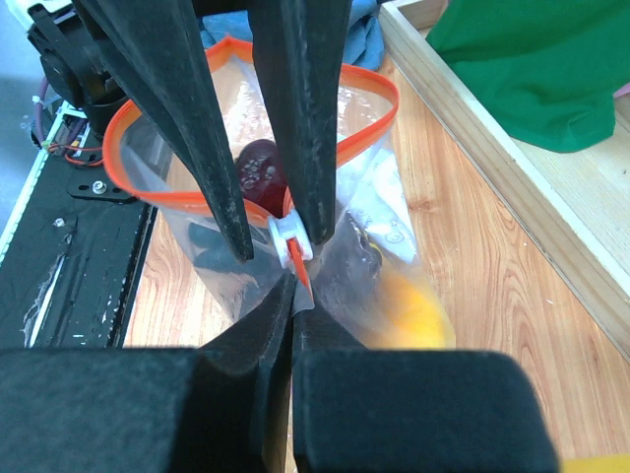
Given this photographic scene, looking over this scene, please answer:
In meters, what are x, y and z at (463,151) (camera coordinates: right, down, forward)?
(0.181, -0.099, 0.456)

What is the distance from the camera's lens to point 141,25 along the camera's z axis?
0.066m

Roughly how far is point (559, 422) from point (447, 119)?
0.335 m

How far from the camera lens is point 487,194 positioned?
434mm

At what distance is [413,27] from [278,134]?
0.451m

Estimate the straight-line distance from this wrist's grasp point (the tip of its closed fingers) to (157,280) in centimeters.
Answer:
25.9

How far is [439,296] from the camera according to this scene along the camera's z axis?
1.236ft

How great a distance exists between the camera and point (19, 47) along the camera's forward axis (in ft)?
1.582

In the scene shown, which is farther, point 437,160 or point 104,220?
point 437,160

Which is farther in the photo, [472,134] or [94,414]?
[472,134]

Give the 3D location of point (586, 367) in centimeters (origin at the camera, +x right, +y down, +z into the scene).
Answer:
(25.8, 12.5, 35.6)

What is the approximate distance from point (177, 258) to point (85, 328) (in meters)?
0.100

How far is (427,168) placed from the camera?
1.459 ft

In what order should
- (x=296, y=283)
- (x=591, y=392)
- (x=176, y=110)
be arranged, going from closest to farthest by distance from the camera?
(x=176, y=110), (x=296, y=283), (x=591, y=392)

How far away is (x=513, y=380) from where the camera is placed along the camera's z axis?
0.032 metres

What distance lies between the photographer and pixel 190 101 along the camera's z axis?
2.98 inches

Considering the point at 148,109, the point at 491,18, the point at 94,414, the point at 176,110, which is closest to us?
the point at 94,414

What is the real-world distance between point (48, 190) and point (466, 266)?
439 mm

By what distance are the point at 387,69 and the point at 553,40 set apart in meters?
0.190

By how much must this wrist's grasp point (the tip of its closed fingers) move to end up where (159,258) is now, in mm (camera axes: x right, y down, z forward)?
(-143, 5, 225)

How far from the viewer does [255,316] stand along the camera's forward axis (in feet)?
0.326

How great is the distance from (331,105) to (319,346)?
53 millimetres

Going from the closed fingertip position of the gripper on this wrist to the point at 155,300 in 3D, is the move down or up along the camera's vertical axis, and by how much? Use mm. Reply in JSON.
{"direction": "down", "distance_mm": 42}

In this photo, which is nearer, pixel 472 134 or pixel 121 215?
pixel 121 215

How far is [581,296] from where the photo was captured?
380 millimetres

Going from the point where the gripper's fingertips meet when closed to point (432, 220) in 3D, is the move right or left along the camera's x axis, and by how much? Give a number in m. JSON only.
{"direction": "right", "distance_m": 0.137}

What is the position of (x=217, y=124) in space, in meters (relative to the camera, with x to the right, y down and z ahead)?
(-0.020, -0.023, 0.081)
